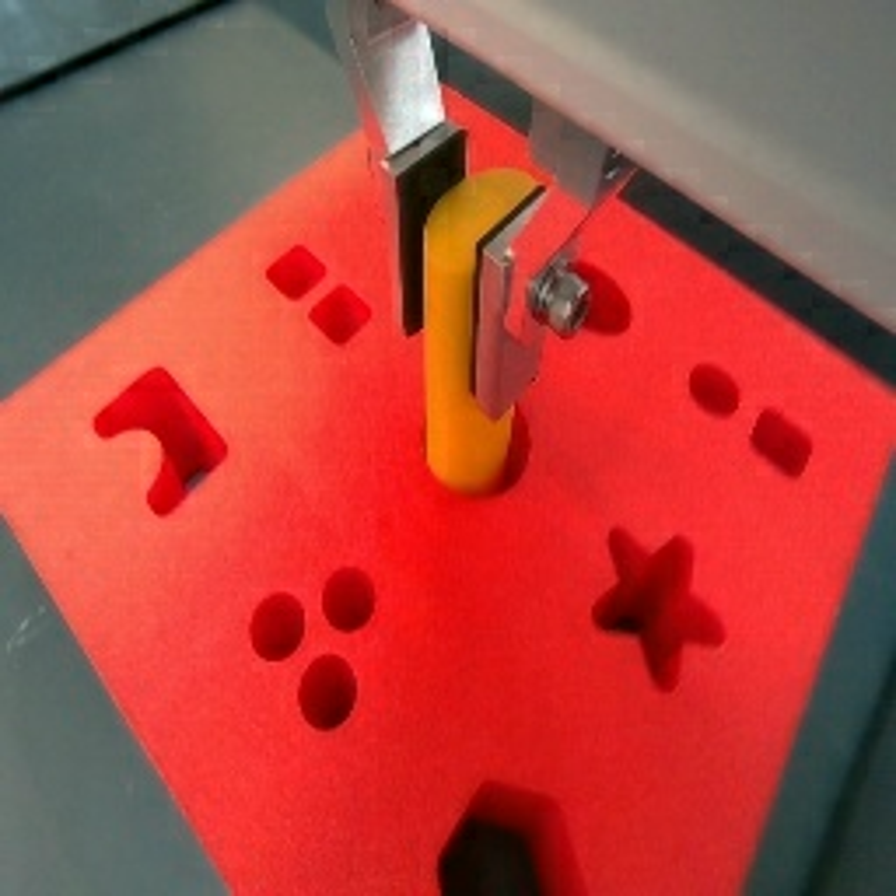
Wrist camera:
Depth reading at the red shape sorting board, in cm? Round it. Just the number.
15
